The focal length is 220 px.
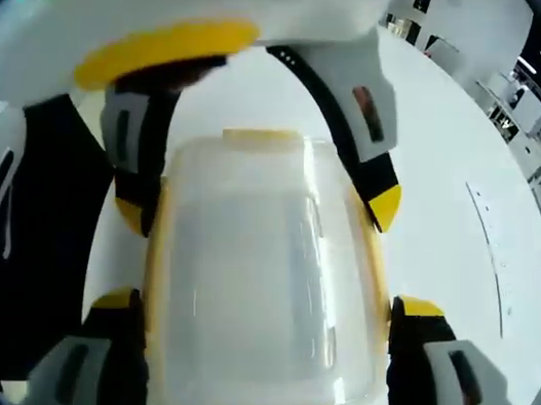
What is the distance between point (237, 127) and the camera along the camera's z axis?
28.3cm

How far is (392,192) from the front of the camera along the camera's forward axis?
110mm

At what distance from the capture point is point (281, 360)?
15.6 cm

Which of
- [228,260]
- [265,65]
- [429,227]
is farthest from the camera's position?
[265,65]

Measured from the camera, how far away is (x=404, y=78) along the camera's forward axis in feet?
1.565

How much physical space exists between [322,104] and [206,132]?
222 mm

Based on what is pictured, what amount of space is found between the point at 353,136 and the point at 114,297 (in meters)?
0.150

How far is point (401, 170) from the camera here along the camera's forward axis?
269 mm

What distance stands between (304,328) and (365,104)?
0.181m

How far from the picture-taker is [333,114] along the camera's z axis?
0.292 ft

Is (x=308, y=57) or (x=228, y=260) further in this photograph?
(x=228, y=260)

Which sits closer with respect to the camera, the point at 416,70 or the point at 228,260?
the point at 228,260

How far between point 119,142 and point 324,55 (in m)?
0.107

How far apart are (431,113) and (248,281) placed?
21.36 inches

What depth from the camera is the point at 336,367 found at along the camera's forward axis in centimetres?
15.3

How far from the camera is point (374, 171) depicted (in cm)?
10.2

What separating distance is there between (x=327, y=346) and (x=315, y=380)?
3.7 cm

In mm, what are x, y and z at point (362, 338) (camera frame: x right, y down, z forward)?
(92, 135, 169)

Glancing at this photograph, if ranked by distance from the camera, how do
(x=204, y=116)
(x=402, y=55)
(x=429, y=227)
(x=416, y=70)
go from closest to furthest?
(x=429, y=227) → (x=204, y=116) → (x=416, y=70) → (x=402, y=55)

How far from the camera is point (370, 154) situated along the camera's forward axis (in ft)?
0.306

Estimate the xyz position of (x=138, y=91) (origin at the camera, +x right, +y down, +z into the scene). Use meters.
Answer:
(-0.059, -0.050, 0.074)

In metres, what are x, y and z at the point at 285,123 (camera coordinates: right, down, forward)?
(0.022, -0.113, 0.295)

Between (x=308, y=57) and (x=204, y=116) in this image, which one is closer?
(x=308, y=57)
